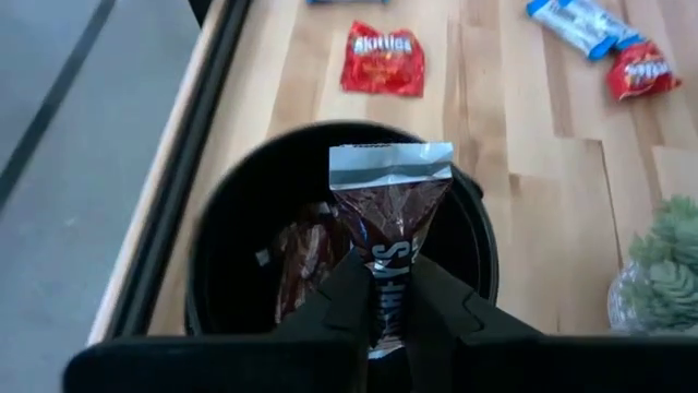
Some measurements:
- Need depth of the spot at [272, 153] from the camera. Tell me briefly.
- The depth is 189 mm.
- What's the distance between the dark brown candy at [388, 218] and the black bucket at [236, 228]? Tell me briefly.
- Somewhere around 145 mm.
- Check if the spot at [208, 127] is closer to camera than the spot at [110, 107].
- Yes.
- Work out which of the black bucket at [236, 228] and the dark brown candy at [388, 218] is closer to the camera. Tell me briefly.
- The nearer one is the dark brown candy.
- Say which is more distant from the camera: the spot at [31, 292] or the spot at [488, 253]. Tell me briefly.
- The farther one is the spot at [31, 292].
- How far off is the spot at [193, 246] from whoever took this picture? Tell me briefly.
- 166 mm from the camera.
